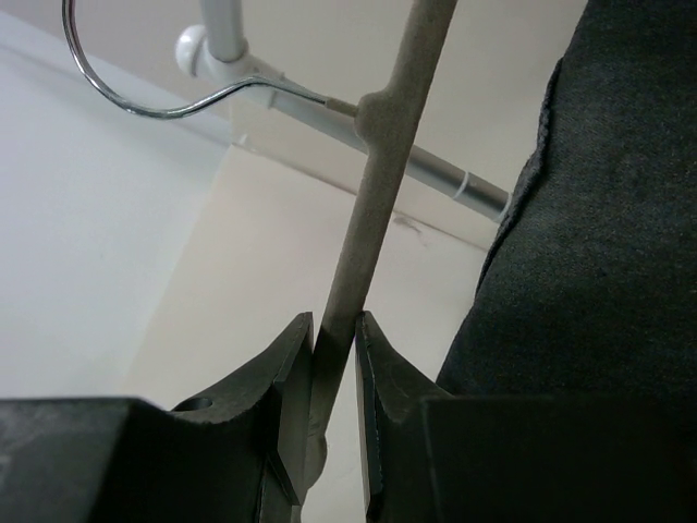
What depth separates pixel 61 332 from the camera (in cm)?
72.4

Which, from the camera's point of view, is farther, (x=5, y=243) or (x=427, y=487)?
(x=5, y=243)

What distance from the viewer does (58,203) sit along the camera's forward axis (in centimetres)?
74.9

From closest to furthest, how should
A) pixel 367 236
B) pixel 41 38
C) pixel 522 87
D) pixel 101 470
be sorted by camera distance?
pixel 101 470 < pixel 367 236 < pixel 522 87 < pixel 41 38

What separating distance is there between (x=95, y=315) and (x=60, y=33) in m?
0.467

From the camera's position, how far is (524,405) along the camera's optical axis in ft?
0.109

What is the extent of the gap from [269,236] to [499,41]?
52.1 cm

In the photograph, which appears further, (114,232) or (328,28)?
(114,232)

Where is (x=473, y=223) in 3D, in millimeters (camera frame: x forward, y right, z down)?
(792, 225, -75)

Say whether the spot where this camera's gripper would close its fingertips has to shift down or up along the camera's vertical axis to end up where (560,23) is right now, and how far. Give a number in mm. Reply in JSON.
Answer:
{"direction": "up", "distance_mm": 225}

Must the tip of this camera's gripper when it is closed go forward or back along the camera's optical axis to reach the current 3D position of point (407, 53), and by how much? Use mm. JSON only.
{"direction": "back", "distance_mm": 30}

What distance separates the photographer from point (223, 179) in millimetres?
803

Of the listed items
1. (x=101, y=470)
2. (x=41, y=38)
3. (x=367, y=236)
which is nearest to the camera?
(x=101, y=470)

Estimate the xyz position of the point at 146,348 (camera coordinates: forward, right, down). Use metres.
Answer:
(0.743, -0.355, 0.145)

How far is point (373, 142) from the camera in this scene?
0.408ft

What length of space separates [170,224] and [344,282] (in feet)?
2.380

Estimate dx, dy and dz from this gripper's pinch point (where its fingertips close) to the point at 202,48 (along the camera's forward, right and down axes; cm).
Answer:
(9.8, -8.1, -14.4)

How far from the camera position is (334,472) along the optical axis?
2.541ft

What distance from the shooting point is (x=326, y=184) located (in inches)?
32.98

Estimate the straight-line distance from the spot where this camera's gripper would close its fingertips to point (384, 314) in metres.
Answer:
0.686

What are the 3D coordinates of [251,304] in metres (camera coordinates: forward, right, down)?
(0.784, -0.181, 0.073)

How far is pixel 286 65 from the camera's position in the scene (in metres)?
0.566

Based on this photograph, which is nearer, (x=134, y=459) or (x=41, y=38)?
(x=134, y=459)

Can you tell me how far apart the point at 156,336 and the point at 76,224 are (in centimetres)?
24.1

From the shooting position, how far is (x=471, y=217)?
77.1cm

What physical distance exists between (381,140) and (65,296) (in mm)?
792

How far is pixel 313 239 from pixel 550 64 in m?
0.510
